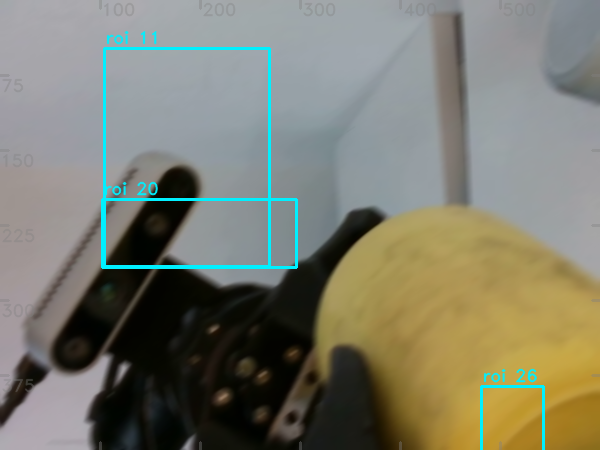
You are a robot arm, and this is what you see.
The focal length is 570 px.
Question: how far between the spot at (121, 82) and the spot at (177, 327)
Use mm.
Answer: ~814 mm

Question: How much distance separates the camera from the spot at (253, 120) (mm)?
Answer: It's roughly 1174 mm from the lens.

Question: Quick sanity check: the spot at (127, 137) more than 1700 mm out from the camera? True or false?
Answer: false

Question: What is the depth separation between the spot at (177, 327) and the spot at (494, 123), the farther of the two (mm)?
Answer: 376 mm more distance.

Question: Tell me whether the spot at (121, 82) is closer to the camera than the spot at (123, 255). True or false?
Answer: false

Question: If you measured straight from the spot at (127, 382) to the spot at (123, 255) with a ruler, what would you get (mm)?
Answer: The distance is about 140 mm.

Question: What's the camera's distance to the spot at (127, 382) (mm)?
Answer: The depth is 332 mm.

